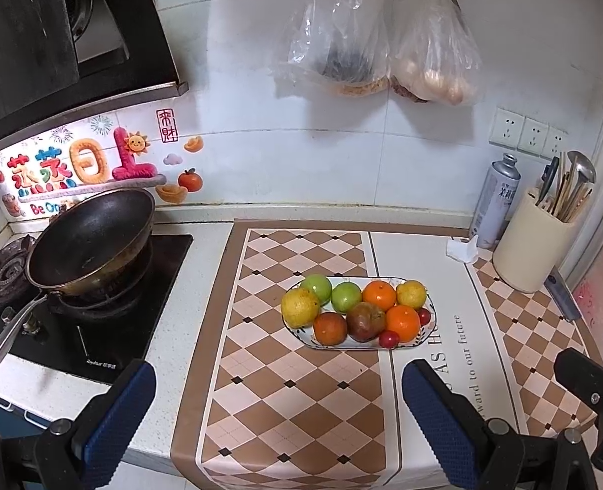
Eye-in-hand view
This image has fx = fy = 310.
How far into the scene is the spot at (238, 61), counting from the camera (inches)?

20.2 in

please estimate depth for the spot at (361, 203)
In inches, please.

28.8 in

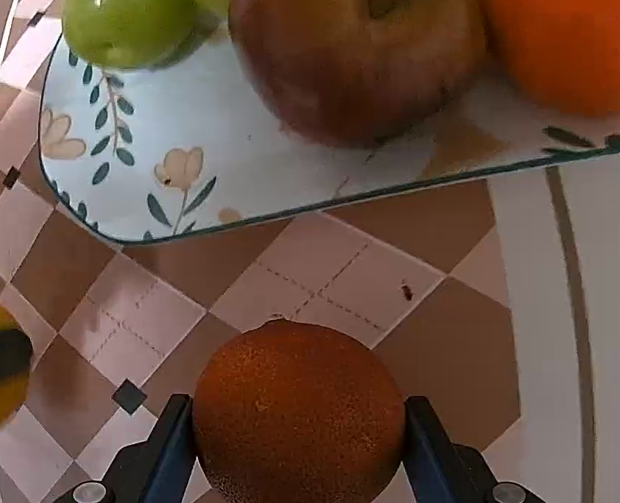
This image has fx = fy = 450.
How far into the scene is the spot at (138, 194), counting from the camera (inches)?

6.1 in

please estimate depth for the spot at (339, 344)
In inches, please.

4.0 in

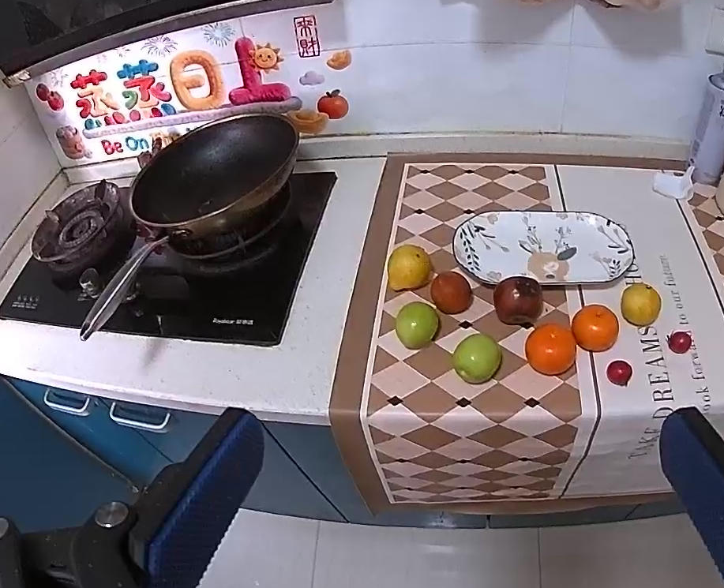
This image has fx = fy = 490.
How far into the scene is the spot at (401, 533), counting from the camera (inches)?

45.9 in

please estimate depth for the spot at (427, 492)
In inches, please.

28.3 in

